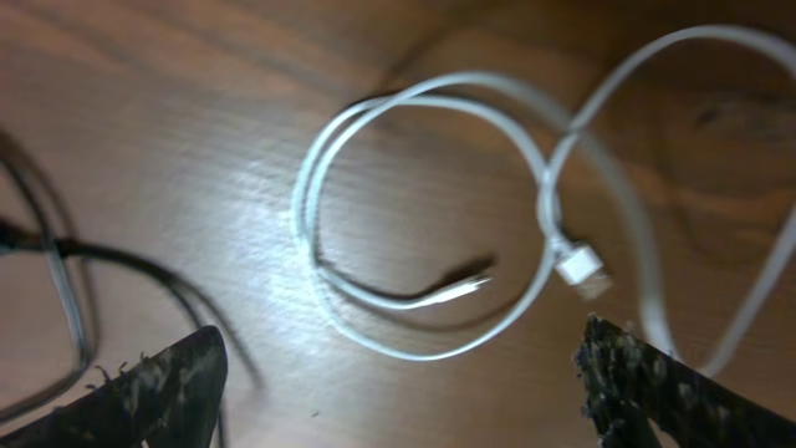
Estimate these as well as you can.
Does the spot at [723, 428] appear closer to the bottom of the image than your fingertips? yes
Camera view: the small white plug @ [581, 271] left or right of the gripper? right
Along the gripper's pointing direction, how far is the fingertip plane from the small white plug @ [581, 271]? 79 mm
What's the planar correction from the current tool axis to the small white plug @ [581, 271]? right 81 mm, down 21 mm
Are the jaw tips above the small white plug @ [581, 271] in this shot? no
